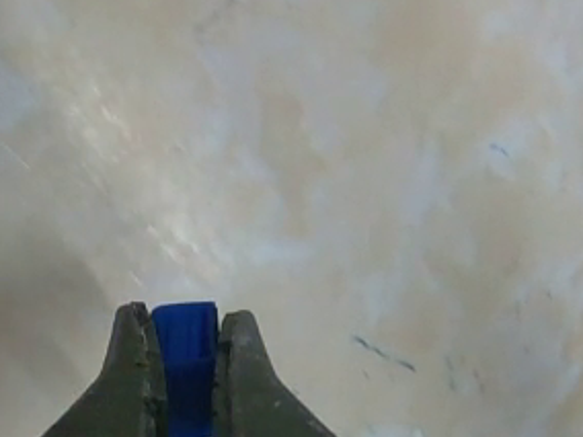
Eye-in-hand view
The camera sees pixel (64,339) at a depth of 17.1 centimeters.
Comparing how far pixel (122,341) and pixel (409,60) are from the camera, the farther is pixel (409,60).
The range from the camera to pixel (237,126) is 18.8 centimeters.
The range from the camera to pixel (224,191) is 18.8 centimeters.
Pixel (202,212) is at a depth of 18.5 centimeters.
The depth at pixel (118,97) is 17.1 centimeters.
